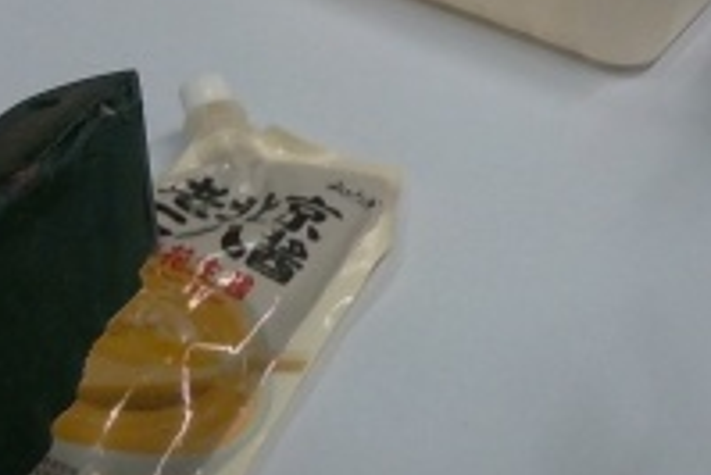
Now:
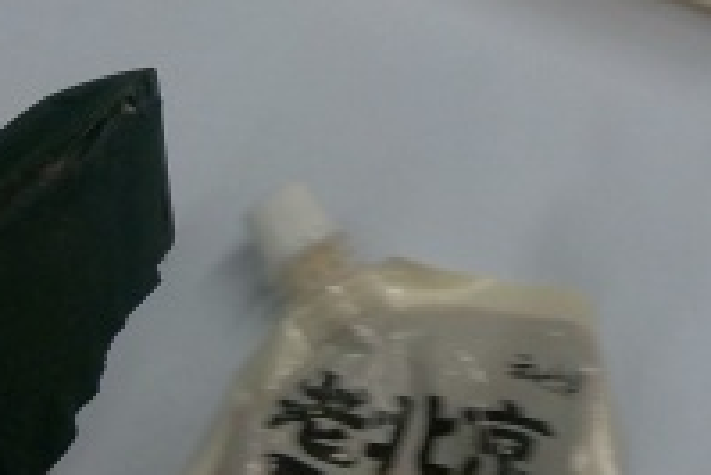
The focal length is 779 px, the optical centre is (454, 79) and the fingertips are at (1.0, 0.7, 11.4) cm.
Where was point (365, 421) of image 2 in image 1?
[222, 204]
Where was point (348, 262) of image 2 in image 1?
[237, 121]
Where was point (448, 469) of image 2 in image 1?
[266, 220]
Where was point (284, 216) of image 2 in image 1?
[198, 88]
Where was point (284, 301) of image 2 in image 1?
[190, 139]
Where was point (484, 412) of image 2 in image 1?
[298, 197]
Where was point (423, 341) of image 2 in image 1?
[276, 169]
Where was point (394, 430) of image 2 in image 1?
[240, 211]
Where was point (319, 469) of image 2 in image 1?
[182, 215]
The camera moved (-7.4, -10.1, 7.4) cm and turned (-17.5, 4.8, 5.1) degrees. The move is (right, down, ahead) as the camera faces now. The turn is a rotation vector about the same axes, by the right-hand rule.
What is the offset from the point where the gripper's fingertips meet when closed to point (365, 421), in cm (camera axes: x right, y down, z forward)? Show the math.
In image 1: (222, 204)
Lens distortion: small
Without the rotation = (222, 204) rotated by (17.5, -4.8, -5.1) degrees = (152, -12)
Parallax in y = -12 - 421 = -433 px
Pixels from centre = -12 - 79 = -91 px
Depth = (focal length * move down - pixels from centre * move ahead) / parallax = (779 * (-10.1) - (-91) * 7.4) / (-433) = (-7867.9 - (-673.4)) / (-433) = -7194.5 / (-433) = 16.6 cm
Right of the camera = (x - centre x) * depth / focal length = (365 - 454) * 16.6 / 779 = -1.9 cm
Down from the camera = (y - centre y) * depth / focal length = (421 - 79) * 16.6 / 779 = 7.3 cm
From the fingertips = (right, down, depth) - fingertips = (-1.9, 7.3, 16.6) - (1.0, 0.7, 11.4) = (-2.9, 6.6, 5.2) cm
Between the fingers? no
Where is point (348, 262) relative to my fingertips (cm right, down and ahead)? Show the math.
In image 1: (237, 121)
Lens distortion: small
Without the rotation = (237, 121) rotated by (17.5, -4.8, -5.1) degrees = (151, -100)
Parallax in y = -100 - 262 = -362 px
Pixels from centre = -100 - 79 = -179 px
Depth = (focal length * move down - pixels from centre * move ahead) / parallax = (779 * (-10.1) - (-179) * 7.4) / (-362) = (-7867.9 - (-1324.6)) / (-362) = -6543.3 / (-362) = 18.1 cm
Right of the camera = (x - centre x) * depth / focal length = (348 - 454) * 18.1 / 779 = -2.5 cm
Down from the camera = (y - centre y) * depth / focal length = (262 - 79) * 18.1 / 779 = 4.3 cm
From the fingertips = (right, down, depth) - fingertips = (-2.5, 4.3, 18.1) - (1.0, 0.7, 11.4) = (-3.5, 3.6, 6.7) cm
Between the fingers? no
